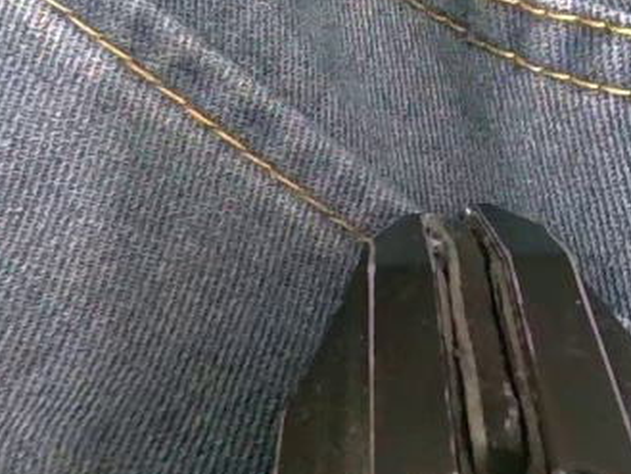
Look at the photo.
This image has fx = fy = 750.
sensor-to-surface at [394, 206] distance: 9.7 centimetres
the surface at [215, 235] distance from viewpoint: 9.5 centimetres
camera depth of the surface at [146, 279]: 9.3 centimetres
